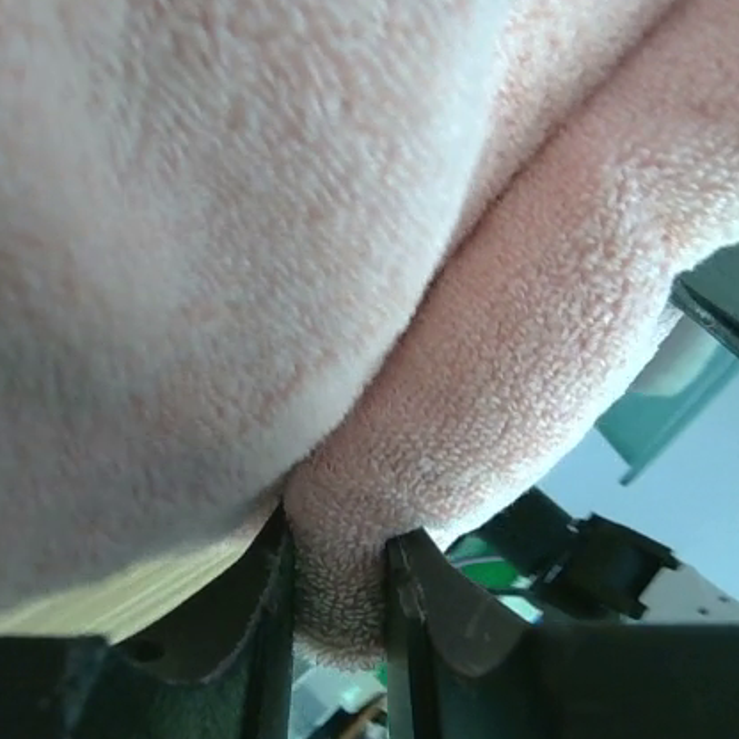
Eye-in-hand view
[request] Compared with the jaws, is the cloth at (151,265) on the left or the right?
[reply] left
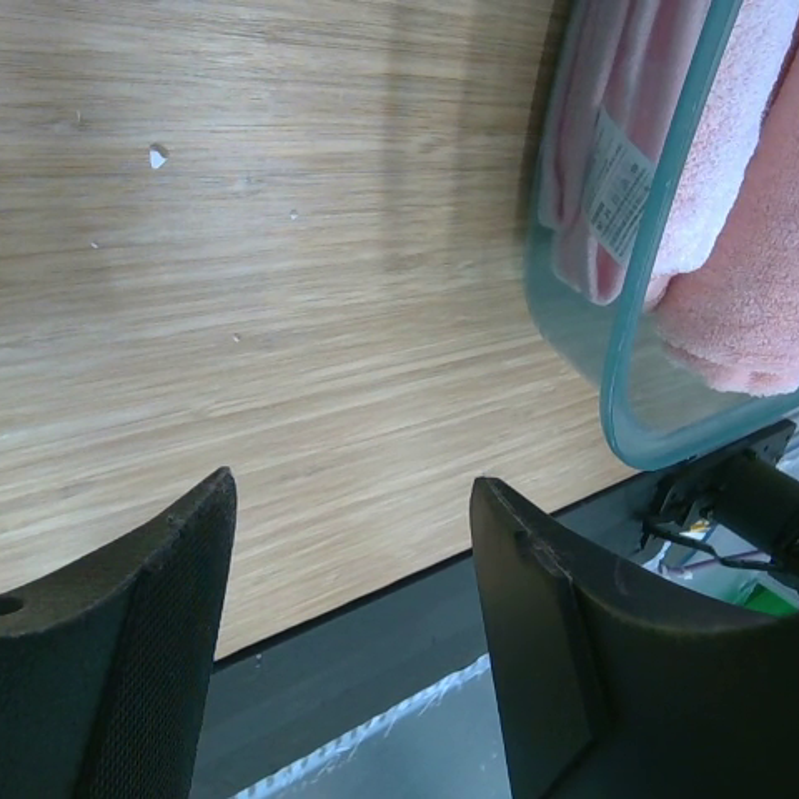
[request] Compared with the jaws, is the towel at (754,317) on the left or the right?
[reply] right
